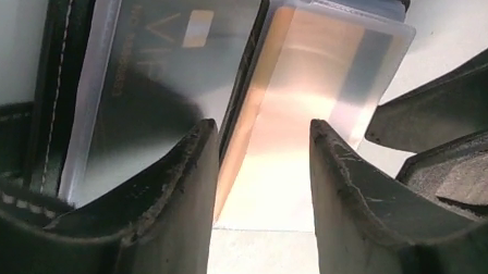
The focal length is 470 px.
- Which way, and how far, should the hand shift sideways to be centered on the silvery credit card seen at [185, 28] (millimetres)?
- 21 millimetres left
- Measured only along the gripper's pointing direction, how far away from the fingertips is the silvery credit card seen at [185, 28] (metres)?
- 0.009 metres
